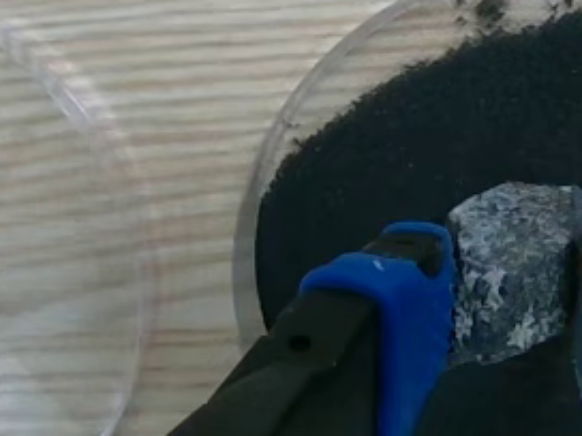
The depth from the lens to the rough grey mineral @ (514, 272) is 14.5 centimetres.
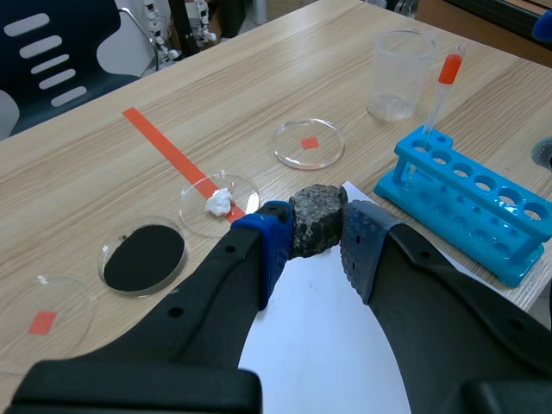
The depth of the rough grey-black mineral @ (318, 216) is 14.2 centimetres.
